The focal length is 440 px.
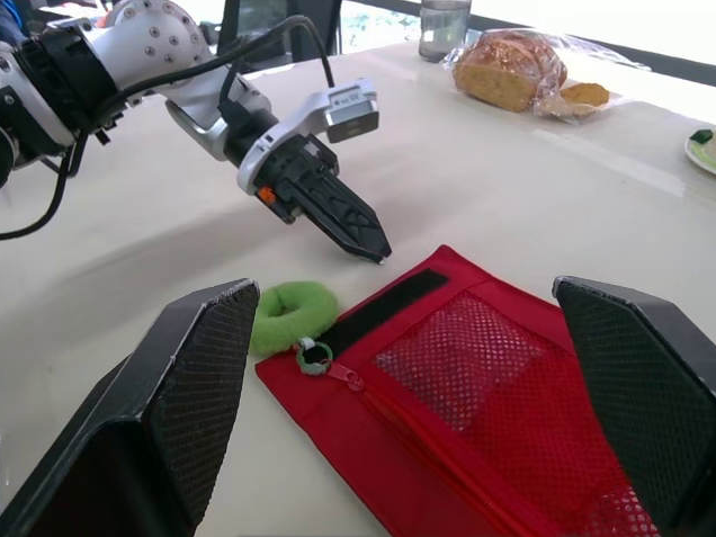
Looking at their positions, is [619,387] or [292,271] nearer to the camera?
[619,387]

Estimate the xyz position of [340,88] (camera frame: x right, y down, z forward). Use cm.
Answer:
(-1.3, -13.1, 32.0)

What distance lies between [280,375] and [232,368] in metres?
0.190

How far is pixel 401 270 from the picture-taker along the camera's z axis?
337mm

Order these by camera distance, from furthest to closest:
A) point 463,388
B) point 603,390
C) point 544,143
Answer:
point 544,143 → point 463,388 → point 603,390

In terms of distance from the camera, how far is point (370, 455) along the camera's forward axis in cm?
22.8

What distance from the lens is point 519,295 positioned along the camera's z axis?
12.09 inches

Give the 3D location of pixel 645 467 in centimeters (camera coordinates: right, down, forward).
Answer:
(4.7, 3.2, 7.1)

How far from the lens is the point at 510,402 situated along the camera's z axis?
0.246 meters

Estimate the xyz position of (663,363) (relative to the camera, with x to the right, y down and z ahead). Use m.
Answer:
(0.046, 0.014, 0.066)

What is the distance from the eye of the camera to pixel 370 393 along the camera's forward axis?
0.837 feet

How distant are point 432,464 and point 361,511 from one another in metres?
0.042

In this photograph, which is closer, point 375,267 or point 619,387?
point 619,387

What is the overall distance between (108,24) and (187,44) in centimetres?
4.9

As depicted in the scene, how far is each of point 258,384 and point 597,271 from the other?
0.259 meters

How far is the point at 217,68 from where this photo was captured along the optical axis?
31.2cm

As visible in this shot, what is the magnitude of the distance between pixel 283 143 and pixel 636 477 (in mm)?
291

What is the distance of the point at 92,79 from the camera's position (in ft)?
0.940

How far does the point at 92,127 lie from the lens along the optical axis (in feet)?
0.989

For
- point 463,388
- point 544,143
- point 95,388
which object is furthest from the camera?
point 544,143

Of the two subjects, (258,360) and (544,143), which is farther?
(544,143)

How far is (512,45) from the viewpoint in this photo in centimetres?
54.7

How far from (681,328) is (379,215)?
0.327 metres
